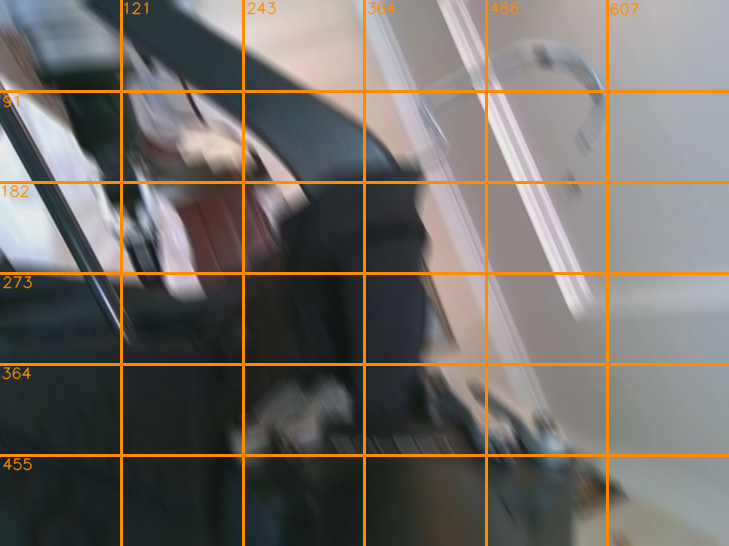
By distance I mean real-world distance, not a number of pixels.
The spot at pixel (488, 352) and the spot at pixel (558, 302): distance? Around 0.98 meters
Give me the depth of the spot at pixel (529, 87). Around 2.61 meters
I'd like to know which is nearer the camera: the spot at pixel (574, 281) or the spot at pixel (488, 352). The spot at pixel (574, 281)
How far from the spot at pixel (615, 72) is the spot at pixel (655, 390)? Around 1.62 meters
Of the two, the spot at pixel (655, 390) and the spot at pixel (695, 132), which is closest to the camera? The spot at pixel (695, 132)
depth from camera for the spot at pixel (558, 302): Around 2.94 meters
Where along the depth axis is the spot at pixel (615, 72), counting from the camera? Around 1.98 meters
